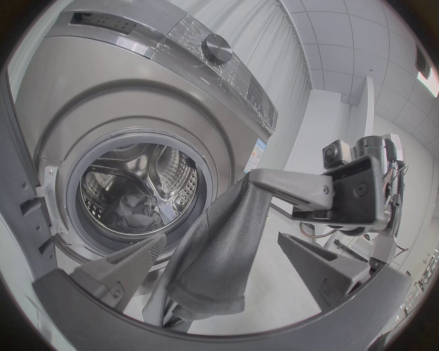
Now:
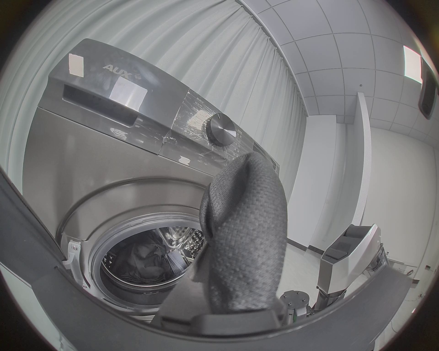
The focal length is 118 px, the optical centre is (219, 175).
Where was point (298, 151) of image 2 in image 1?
[297, 122]
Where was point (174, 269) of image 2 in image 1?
[165, 220]
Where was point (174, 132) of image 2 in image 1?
[168, 40]
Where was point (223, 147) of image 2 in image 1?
[218, 65]
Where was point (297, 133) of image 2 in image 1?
[299, 103]
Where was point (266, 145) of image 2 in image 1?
hidden
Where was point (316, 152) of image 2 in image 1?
[316, 126]
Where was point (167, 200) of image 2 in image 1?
[154, 112]
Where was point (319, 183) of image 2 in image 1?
[315, 157]
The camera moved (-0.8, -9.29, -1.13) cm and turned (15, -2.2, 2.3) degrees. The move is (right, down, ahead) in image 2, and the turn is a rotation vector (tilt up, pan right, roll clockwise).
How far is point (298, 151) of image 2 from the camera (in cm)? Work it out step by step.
Same point in image 1: (297, 122)
Lens distortion: too large to triangulate
Depth ~ 205.7 cm
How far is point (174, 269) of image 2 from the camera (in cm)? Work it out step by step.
Same point in image 1: (165, 220)
Lens distortion: too large to triangulate
Depth ~ 41.0 cm
